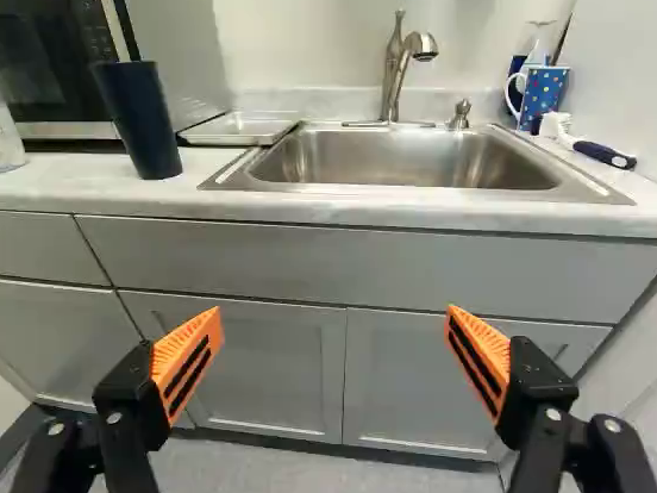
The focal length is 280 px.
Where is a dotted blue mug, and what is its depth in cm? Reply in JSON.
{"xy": [546, 81], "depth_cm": 66.4}
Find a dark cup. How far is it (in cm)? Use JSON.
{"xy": [131, 87], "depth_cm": 39.8}
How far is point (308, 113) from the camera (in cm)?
89.1
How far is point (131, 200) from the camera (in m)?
0.434
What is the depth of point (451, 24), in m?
0.757
